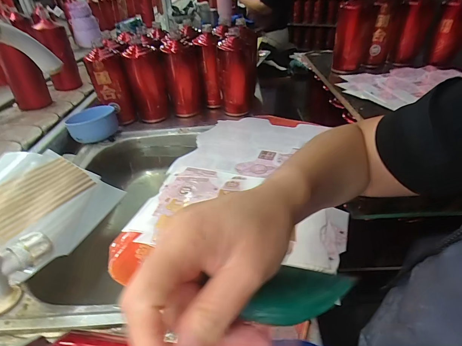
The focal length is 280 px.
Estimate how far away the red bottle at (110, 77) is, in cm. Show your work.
Edges: (98, 40), (125, 124)
Real size ≈ 21.1 cm
Size in pixels = √((125 − 98)² + (124 − 40)²) = 88 px
Distance = focal length × real size / size in pixels = 280 × 21.1 / 88 = 67.1 cm
